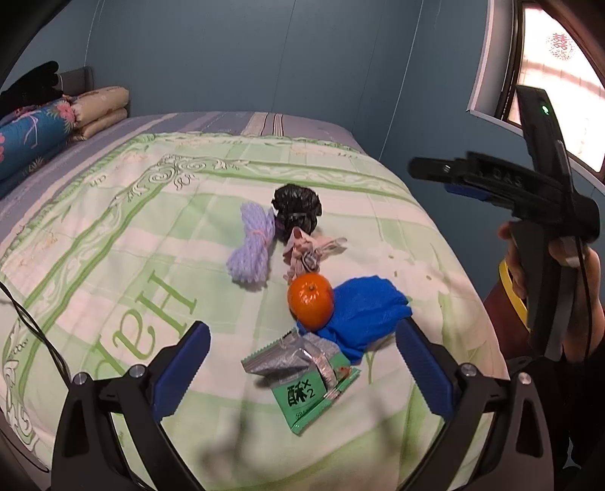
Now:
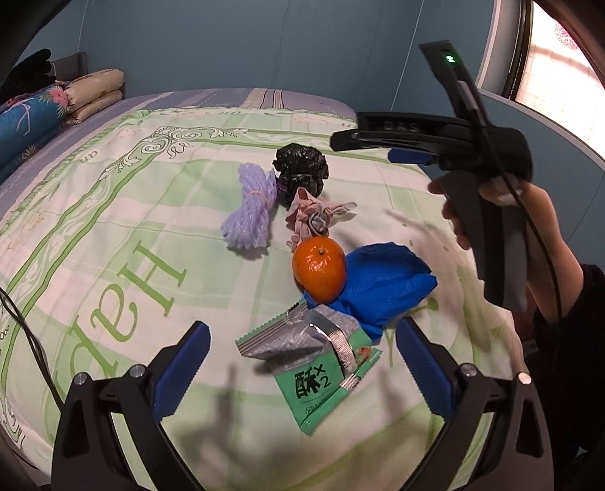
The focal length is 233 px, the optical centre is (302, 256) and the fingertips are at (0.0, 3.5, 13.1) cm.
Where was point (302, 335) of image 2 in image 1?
[293, 357]
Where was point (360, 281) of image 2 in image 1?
[345, 311]
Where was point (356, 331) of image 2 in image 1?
[337, 354]
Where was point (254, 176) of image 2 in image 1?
[255, 216]
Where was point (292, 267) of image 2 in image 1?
[287, 299]
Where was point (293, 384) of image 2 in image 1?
[286, 395]
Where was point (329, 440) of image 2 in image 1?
[315, 440]
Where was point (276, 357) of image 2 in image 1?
[273, 373]
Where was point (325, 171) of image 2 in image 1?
[319, 209]
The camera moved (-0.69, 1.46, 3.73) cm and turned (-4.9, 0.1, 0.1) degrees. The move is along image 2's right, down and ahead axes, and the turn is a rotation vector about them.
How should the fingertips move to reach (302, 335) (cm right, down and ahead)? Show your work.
In image 1: (293, 357)
Lens distortion: small
Without the rotation = (293, 357) rotated by (4.9, -0.1, -0.1) degrees = (293, 334)
Parallax in x = 293 - 302 = -9 px, too small to triangulate
Estimated depth ≈ 12.6 cm
Right of the camera = (x - centre x) * depth / focal length = (302 - 302) * 12.6 / 233 = 0.0 cm
Down from the camera = (y - centre y) * depth / focal length = (335 - 256) * 12.6 / 233 = 4.3 cm
From the fingertips = (right, down, depth) - fingertips = (0.0, 4.3, 12.6) - (0.0, 3.5, 13.1) = (0.0, 0.8, -0.5) cm
Between the fingers? yes
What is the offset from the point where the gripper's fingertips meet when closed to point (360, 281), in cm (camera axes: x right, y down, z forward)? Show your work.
In image 1: (345, 311)
Lens distortion: small
Without the rotation = (345, 311) rotated by (4.9, -0.1, -0.1) degrees = (344, 290)
Parallax in x = 344 - 360 = -16 px
Pixels from centre = 344 - 302 = 42 px
Depth = (focal length * move right - pixels from centre * move ahead) / parallax = (233 * (-0.69) - 42 * 3.73) / (-16) = (-160.77 - 156.66) / (-16) = -317.43 / (-16) = 19.8 cm
Right of the camera = (x - centre x) * depth / focal length = (360 - 302) * 19.8 / 233 = 4.9 cm
Down from the camera = (y - centre y) * depth / focal length = (281 - 256) * 19.8 / 233 = 2.1 cm
From the fingertips = (right, down, depth) - fingertips = (4.9, 2.1, 19.8) - (0.0, 3.5, 13.1) = (4.9, -1.4, 6.7) cm
Between the fingers? no
